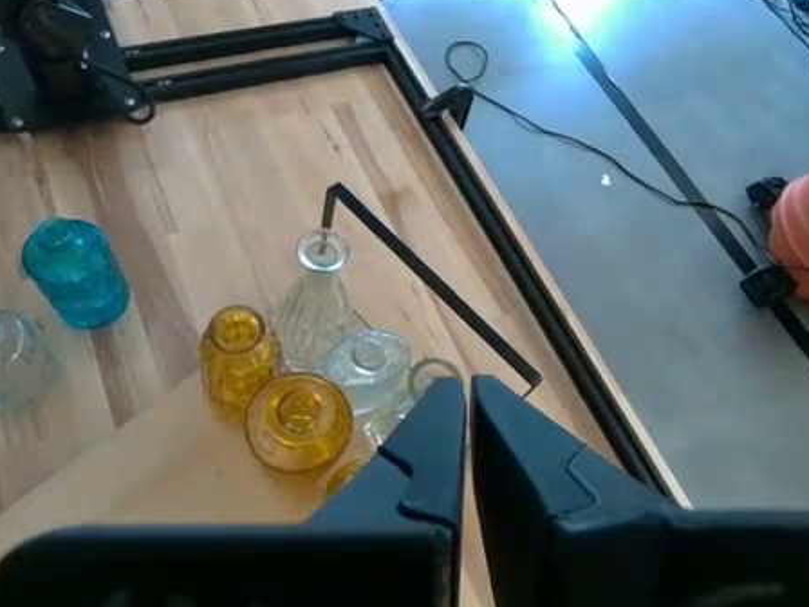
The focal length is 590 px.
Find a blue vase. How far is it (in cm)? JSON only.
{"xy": [67, 255], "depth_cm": 45.5}
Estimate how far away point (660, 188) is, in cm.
198.2
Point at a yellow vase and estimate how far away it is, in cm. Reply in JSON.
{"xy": [300, 407], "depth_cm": 38.5}
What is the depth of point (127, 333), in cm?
52.6
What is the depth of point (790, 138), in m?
2.25
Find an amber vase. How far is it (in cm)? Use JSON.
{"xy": [241, 344], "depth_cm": 38.3}
